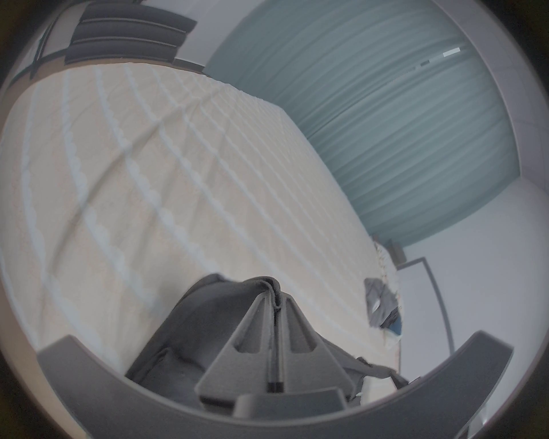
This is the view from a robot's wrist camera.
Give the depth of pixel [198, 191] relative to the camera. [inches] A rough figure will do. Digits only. 8
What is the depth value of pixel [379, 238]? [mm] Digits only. 1534
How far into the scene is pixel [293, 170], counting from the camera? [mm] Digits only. 523
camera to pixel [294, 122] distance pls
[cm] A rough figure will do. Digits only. 127
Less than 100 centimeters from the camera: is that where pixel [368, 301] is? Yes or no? Yes.
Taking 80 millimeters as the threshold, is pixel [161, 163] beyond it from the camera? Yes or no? Yes.
